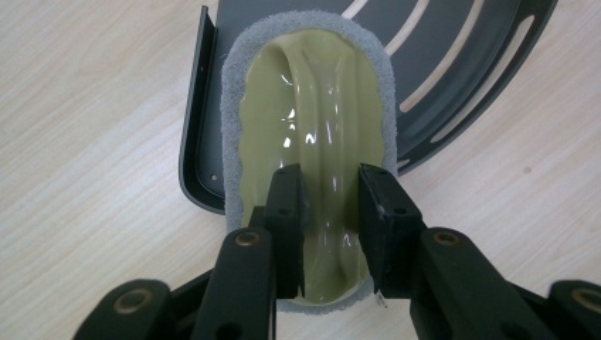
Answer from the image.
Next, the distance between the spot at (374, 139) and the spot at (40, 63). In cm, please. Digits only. 23.8
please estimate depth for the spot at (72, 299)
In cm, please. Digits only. 23.0
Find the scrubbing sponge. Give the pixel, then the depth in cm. (308, 135), 9.7cm
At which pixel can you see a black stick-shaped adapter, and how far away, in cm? Not in view.
